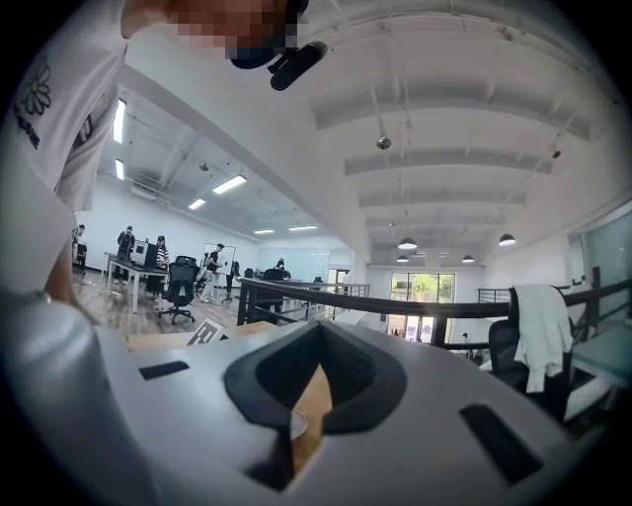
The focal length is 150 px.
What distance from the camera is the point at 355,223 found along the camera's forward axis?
4.278 m

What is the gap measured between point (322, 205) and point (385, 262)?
4.391m

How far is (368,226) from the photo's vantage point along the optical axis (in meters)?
5.200

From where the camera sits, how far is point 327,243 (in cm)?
534.0

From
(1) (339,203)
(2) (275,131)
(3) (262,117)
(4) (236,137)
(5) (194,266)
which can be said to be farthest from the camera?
(1) (339,203)

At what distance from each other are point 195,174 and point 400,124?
495.1 centimetres

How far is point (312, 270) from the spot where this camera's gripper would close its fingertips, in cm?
517.1

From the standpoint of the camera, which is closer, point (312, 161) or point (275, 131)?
point (275, 131)

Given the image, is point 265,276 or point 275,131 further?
point 265,276

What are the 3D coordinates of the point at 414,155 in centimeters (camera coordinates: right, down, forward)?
(196.8, -193.0, 250.2)

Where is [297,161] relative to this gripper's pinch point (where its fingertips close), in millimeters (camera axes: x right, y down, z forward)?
(-285, -1203, 1697)

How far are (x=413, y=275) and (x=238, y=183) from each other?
633.6 centimetres

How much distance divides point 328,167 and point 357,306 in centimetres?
253.3

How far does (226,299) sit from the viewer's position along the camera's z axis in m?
3.764

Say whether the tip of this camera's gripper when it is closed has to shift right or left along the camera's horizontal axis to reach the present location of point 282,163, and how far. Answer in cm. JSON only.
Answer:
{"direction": "left", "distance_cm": 42.2}

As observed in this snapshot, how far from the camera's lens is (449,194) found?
3144 millimetres

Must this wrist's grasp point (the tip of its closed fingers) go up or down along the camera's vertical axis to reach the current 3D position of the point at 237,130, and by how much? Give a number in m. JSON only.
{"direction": "up", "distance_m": 1.095}

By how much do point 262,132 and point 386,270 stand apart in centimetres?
586.4

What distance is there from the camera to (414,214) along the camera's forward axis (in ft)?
13.978

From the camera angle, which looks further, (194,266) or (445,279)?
(445,279)

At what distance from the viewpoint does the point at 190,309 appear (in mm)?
2323

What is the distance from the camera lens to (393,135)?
215.6 cm

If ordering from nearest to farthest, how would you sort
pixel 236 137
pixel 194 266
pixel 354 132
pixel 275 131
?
pixel 236 137 → pixel 275 131 → pixel 194 266 → pixel 354 132

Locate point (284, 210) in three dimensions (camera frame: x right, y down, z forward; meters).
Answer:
(-1.281, -1.372, 5.310)

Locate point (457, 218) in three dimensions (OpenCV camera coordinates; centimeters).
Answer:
(436.1, -92.8, 366.5)

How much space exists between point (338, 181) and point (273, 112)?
1930 millimetres

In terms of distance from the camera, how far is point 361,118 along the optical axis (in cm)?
176.7
